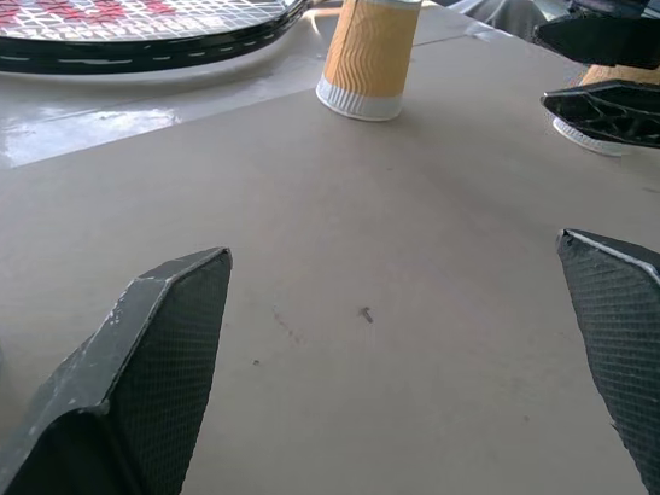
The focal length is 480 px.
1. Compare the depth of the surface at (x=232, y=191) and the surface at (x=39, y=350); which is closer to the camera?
Pretty sure it's the surface at (x=39, y=350).
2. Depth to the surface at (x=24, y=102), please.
Depth: 26.8 centimeters.
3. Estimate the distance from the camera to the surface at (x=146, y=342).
Maybe 6.7 centimeters.
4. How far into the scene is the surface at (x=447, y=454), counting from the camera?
About 15.8 centimeters.
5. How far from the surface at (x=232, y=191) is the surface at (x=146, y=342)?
About 18.6 centimeters apart.
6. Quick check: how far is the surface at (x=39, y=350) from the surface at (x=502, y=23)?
approx 112.7 centimeters
